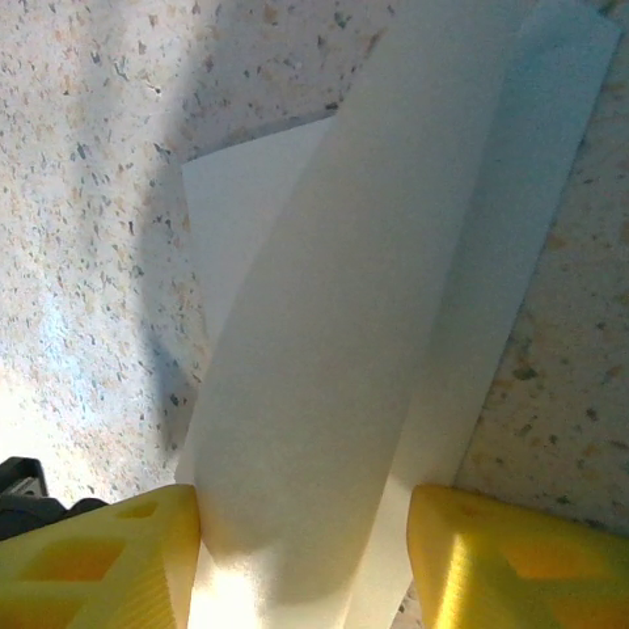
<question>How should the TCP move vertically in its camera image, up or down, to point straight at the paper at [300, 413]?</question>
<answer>Up</answer>
